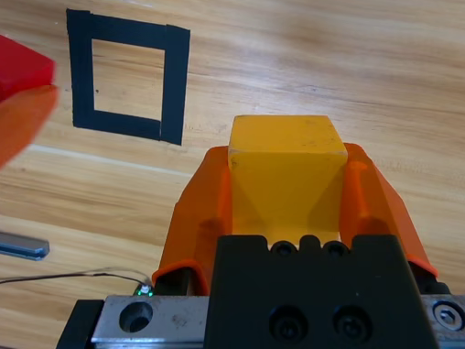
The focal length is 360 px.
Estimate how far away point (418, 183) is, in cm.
31.8
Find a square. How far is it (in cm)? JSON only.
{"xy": [129, 76], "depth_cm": 30.3}
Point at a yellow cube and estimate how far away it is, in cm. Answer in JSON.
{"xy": [287, 175], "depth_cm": 12.7}
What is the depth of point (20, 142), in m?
0.184
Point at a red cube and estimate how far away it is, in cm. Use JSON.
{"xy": [8, 68], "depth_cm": 19.5}
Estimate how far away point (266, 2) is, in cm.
27.1
